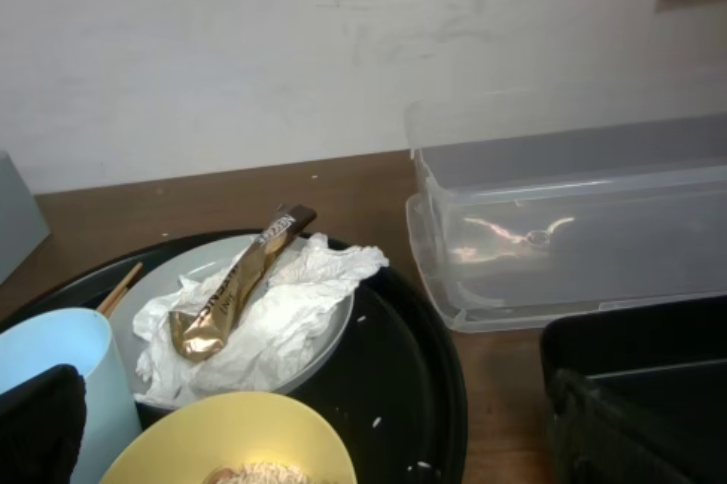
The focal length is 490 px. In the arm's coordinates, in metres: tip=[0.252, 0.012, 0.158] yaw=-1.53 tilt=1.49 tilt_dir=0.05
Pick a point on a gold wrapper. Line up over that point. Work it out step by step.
Gold wrapper: pixel (236, 289)
Where the gripper would land: below the image
Gap right in the image ≈ -0.073 m
Gap up in the image ≈ 0.202 m
Image right, in the arm's axes = (cos(yaw), sin(yaw)) = (cos(-1.53), sin(-1.53)) = (0.041, -0.999)
Image up, in the arm's axes = (-sin(yaw), cos(yaw)) = (0.999, 0.041)
Move = gap right × image right + gap up × image up = -0.073 × (0.041, -0.999) + 0.202 × (0.999, 0.041) = (0.199, 0.081) m
Goal = tip + move = (0.252, 0.012) + (0.199, 0.081) = (0.451, 0.093) m
Length of the move = √(0.199² + 0.081²) = 0.215 m
Lined up to begin with (within 0.02 m)? 0.215 ≥ 0.02, so no
